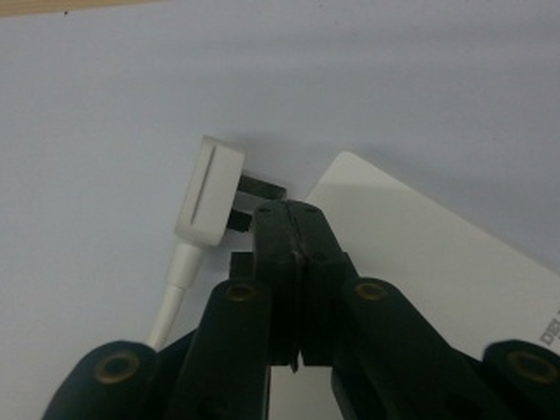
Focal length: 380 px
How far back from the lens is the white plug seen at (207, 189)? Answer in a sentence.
In camera coordinates, the white plug seen at (207, 189) has a depth of 4.8 inches.

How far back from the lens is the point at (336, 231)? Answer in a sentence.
In camera coordinates, the point at (336, 231) has a depth of 4.8 inches.

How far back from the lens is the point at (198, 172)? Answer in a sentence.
In camera coordinates, the point at (198, 172) has a depth of 4.9 inches.

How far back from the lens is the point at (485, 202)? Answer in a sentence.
In camera coordinates, the point at (485, 202) has a depth of 5.5 inches.

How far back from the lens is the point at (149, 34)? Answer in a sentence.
In camera coordinates, the point at (149, 34) has a depth of 7.0 inches.

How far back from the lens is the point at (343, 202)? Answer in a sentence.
In camera coordinates, the point at (343, 202) has a depth of 4.9 inches.

